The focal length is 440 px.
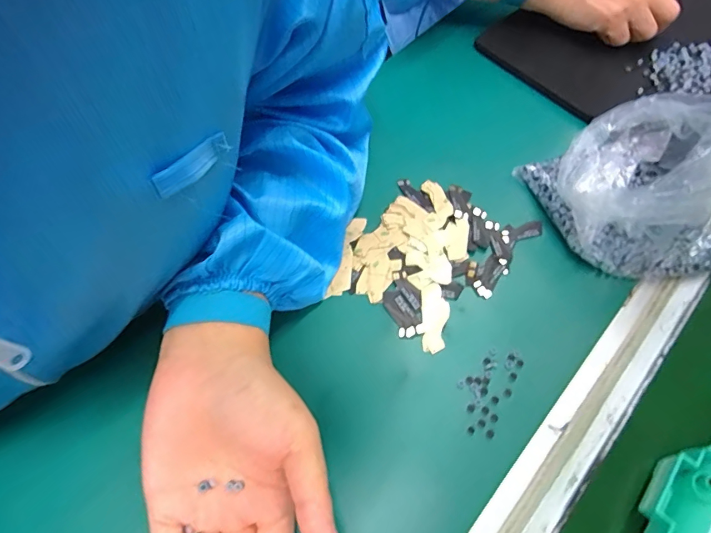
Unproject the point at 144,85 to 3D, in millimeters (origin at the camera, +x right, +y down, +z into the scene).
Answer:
(-83, -72, 183)

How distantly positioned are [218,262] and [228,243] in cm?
1.3

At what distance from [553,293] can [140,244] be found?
269 mm

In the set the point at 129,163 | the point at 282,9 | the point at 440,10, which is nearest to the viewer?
the point at 129,163

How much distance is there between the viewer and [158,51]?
0.587 feet

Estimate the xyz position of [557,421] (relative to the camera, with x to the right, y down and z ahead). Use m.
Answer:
(0.130, 0.099, 0.274)

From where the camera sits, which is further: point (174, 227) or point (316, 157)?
point (316, 157)

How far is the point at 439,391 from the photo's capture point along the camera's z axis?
0.288 m

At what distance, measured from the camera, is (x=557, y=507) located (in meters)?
0.256

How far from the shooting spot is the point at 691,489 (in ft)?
0.752

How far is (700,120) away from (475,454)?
0.282 m

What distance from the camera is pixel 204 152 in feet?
0.702

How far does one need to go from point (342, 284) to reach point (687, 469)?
0.239 m

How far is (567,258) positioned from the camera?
0.331 m

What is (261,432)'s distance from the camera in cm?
23.1

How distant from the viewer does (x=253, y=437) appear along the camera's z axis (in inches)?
9.12

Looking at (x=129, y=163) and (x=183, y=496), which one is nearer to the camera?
(x=129, y=163)

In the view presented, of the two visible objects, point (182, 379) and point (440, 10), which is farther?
point (440, 10)

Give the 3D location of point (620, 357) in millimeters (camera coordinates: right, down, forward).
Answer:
(184, 63, 292)

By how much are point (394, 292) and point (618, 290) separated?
0.551ft

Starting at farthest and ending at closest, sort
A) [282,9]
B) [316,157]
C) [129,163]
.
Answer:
[316,157]
[282,9]
[129,163]

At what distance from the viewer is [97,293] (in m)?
0.229

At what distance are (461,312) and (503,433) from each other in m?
0.084
